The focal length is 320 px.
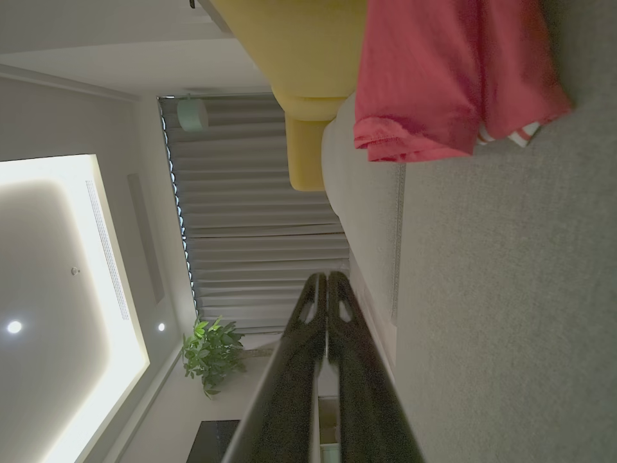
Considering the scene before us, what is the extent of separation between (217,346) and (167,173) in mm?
2005

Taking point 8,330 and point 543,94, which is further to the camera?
point 8,330

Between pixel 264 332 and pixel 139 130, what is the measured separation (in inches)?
111.90

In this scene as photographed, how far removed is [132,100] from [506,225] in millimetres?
4048

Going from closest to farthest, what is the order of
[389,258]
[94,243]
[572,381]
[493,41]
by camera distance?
[572,381]
[493,41]
[389,258]
[94,243]

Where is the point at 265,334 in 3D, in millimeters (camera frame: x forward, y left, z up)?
(4264, 592, -1412)

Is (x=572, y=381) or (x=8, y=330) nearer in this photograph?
(x=572, y=381)

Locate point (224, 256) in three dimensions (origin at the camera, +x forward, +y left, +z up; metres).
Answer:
(3.982, 1.039, -0.320)

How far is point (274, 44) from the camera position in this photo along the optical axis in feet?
2.18

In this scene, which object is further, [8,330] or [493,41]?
[8,330]

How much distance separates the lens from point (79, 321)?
8.872 ft

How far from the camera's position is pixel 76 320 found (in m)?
2.68

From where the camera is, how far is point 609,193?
11.3 cm

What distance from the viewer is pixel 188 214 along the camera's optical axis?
3.84 m

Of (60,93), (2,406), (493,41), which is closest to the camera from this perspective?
(493,41)

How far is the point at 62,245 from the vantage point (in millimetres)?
2585

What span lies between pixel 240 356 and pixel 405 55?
3.81 meters

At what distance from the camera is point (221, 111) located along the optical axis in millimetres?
3537

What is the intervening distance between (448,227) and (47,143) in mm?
2971

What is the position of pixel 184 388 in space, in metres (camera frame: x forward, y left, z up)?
(3.346, 1.345, -1.692)

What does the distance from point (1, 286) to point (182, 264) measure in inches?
77.61

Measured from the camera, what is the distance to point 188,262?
400.0cm

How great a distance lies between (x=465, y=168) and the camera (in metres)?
0.22
